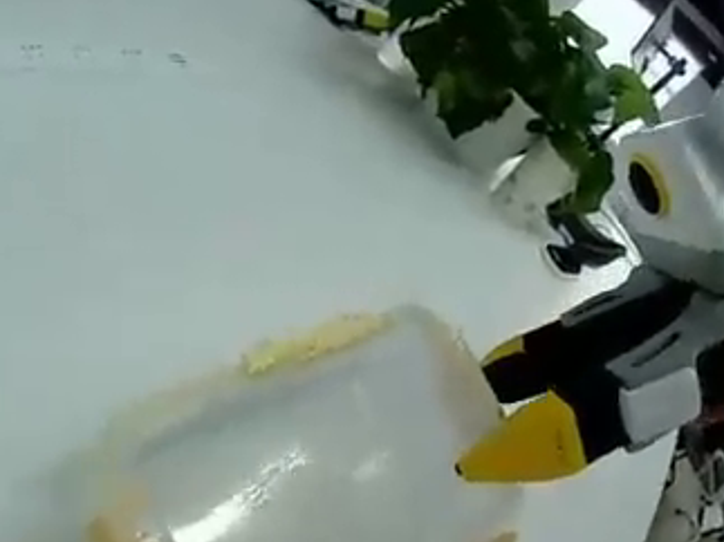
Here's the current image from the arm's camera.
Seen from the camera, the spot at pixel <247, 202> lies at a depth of 29.8cm.
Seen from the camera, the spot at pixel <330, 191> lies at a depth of 36.4cm.
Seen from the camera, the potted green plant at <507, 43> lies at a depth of 47.3cm.
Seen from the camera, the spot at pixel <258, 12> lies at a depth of 55.0cm.
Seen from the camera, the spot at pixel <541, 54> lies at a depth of 47.4cm.
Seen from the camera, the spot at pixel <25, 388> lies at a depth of 15.0cm.
